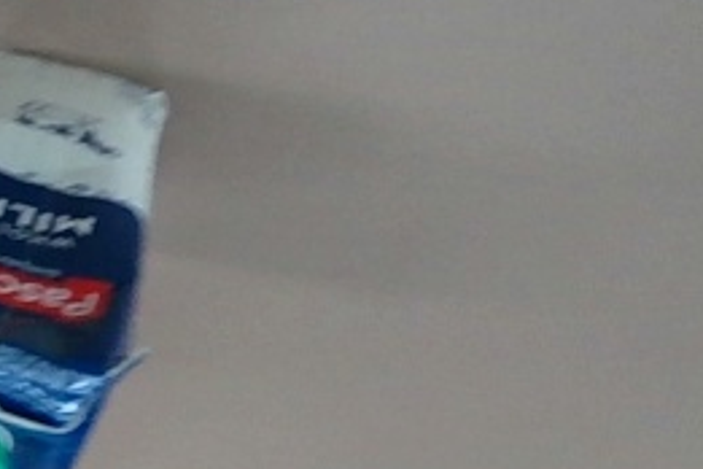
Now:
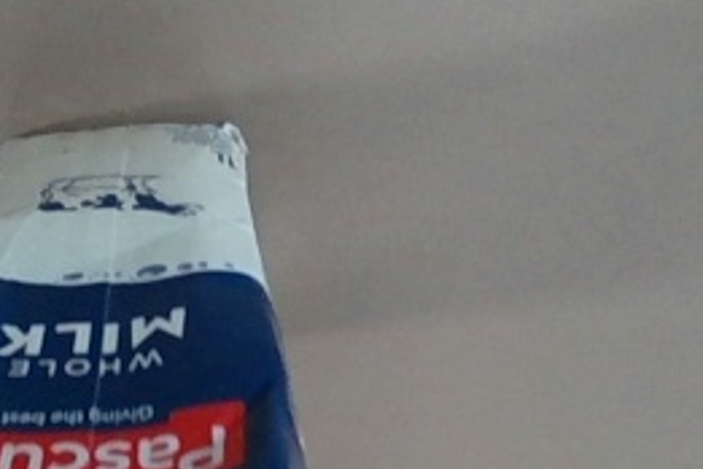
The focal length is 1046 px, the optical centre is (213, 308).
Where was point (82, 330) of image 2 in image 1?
[28, 211]
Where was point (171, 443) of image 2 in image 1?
[65, 294]
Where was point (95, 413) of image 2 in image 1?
[27, 264]
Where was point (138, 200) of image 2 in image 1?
[83, 135]
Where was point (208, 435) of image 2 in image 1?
[87, 296]
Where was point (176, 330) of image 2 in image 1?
[85, 230]
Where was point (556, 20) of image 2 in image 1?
[400, 100]
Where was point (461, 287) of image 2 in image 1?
[281, 257]
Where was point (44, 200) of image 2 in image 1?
[21, 114]
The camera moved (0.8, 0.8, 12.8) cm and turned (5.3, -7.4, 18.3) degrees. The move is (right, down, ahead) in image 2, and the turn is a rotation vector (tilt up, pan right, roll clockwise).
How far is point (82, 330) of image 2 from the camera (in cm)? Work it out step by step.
Same point in image 1: (28, 211)
Lens distortion: small
With the camera's turn undone = (28, 211) rotated by (-5.3, 7.4, -18.3) degrees = (158, 348)
Disparity in x = 158 - 82 = 76 px
Pixels from centre = 158 - 213 = -55 px
Depth = (focal length * move right - pixels from centre * move ahead) / disparity = (1046 * 0.8 - (-55) * 12.8) / 76 = (836.8 - (-704)) / 76 = 1540.8 / 76 = 20.3 cm
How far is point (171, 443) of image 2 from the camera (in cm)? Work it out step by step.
Same point in image 1: (65, 294)
Lens distortion: small
With the camera's turn undone = (65, 294) rotated by (-5.3, 7.4, -18.3) degrees = (217, 415)
Disparity in x = 217 - 171 = 46 px
Pixels from centre = 217 - 213 = 4 px
Depth = (focal length * move right - pixels from centre * move ahead) / disparity = (1046 * 0.8 - 4 * 12.8) / 46 = (836.8 - 51.2) / 46 = 785.6 / 46 = 17.1 cm
